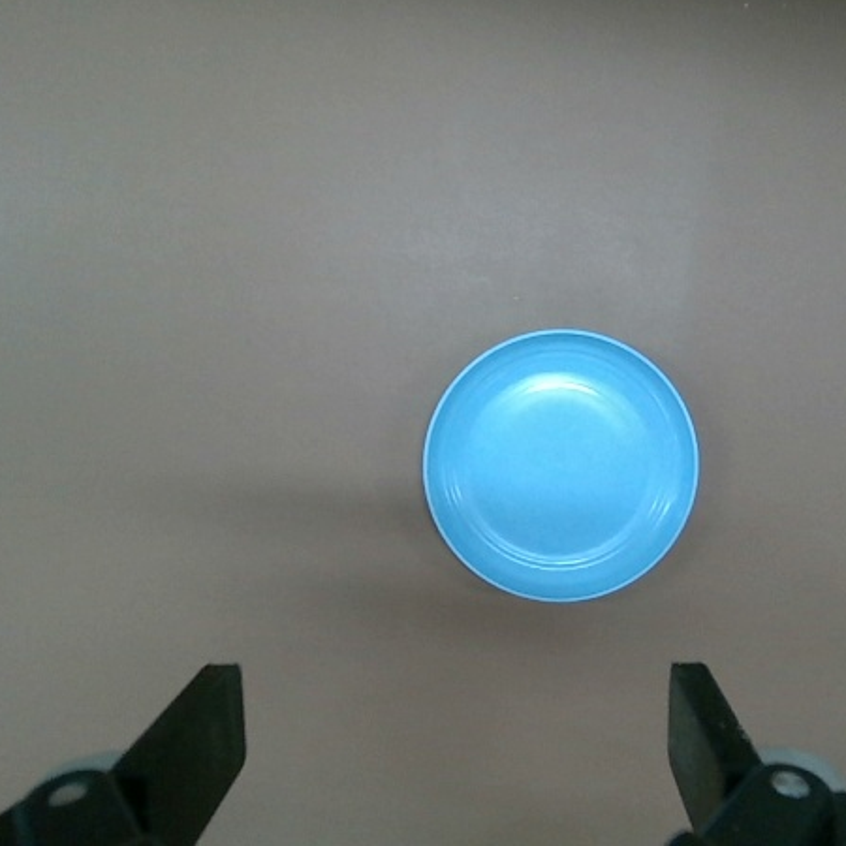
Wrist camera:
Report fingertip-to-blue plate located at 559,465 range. 382 millimeters
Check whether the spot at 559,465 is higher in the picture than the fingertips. yes
